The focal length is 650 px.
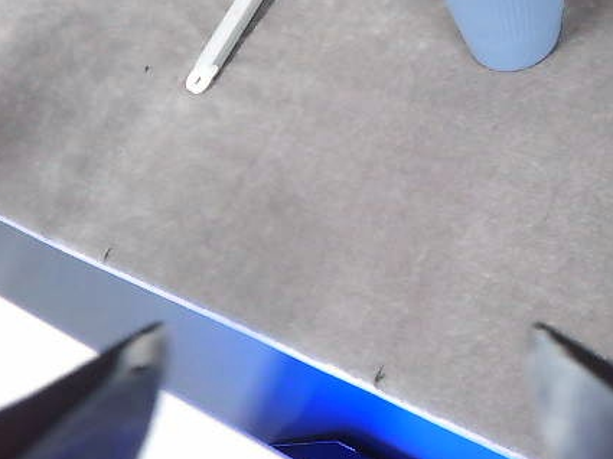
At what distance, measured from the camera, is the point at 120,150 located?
19.73 inches

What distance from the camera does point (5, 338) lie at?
47.1 cm

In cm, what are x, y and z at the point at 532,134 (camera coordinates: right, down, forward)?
(13.3, -5.6, 37.5)

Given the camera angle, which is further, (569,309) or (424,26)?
(424,26)

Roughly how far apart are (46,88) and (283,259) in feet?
0.951

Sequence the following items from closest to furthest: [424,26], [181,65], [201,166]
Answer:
[424,26] → [201,166] → [181,65]

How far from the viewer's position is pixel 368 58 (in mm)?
444

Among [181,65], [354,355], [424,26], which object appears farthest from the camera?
[181,65]

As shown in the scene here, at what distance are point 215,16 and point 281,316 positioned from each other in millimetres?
261

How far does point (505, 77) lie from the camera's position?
1.300 feet

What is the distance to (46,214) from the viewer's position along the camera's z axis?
504mm

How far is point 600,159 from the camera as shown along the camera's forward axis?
35.3cm

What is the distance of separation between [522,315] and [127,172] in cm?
30.2

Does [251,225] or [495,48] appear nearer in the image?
[495,48]

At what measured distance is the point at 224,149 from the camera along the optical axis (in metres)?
0.463

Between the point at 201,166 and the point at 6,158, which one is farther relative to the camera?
the point at 6,158

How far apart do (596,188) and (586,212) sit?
1.5cm

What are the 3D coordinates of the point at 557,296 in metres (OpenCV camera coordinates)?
(0.132, 0.035, 0.336)

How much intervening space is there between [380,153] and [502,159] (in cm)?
7.8

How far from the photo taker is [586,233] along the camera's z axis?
342 millimetres

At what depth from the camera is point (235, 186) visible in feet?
1.464

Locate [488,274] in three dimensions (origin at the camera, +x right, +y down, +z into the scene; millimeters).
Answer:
(101, 25, 355)

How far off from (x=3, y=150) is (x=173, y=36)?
0.169 meters
